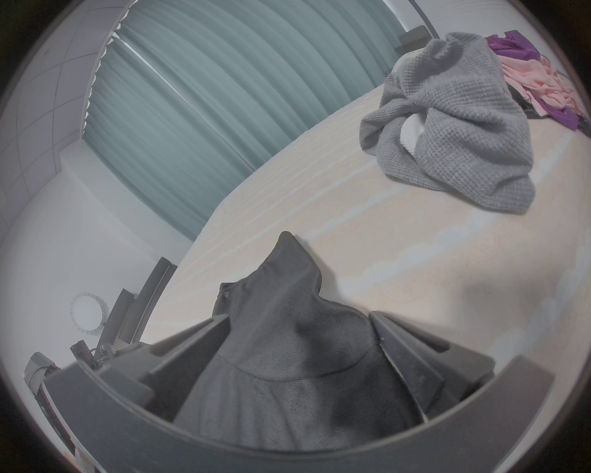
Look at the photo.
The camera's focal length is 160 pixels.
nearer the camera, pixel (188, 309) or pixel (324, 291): pixel (324, 291)
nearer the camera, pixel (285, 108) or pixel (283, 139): pixel (285, 108)
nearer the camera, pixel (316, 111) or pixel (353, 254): pixel (353, 254)
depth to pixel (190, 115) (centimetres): 101.9
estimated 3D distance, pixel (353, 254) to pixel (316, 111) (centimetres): 131.2
